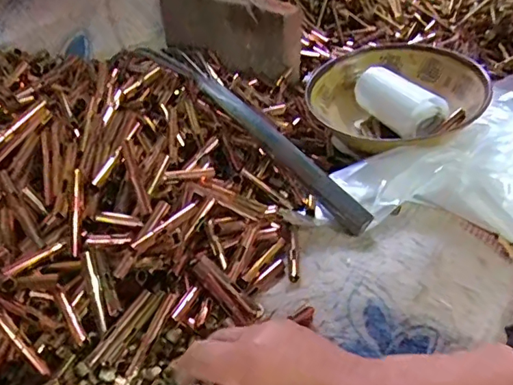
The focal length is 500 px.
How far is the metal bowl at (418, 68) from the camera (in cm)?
56.9
